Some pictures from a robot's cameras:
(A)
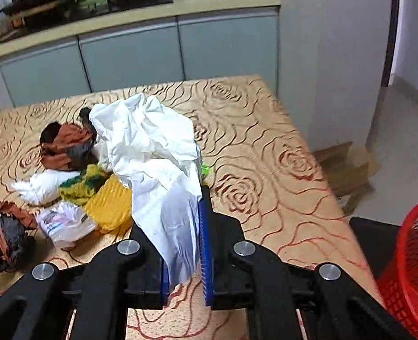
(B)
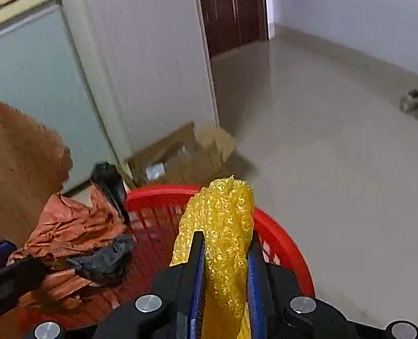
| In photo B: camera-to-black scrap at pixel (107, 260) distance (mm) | 153 |
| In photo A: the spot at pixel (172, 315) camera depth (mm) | 213 |
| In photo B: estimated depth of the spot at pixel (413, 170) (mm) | 1088 |
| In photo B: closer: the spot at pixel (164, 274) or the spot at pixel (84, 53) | spot at pixel (164, 274) |
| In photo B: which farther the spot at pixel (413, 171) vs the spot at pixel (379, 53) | spot at pixel (379, 53) |
